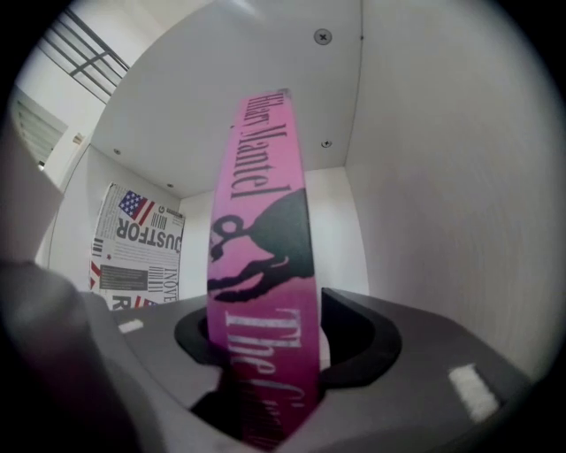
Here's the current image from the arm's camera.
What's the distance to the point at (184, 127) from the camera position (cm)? 12.0 cm
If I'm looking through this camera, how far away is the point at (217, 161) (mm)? 187 mm
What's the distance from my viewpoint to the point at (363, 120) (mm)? 107 mm
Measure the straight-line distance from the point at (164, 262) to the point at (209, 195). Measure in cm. 16.4 cm
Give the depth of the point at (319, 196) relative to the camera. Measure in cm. 20.6 cm
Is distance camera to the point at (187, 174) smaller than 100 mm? no
